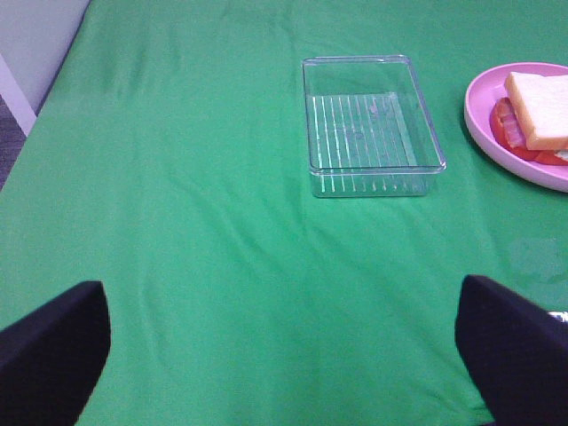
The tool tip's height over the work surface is 24.5 cm.
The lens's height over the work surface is 35.9 cm.
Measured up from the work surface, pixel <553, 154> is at 1.9 cm.
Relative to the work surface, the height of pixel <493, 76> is 2.2 cm.
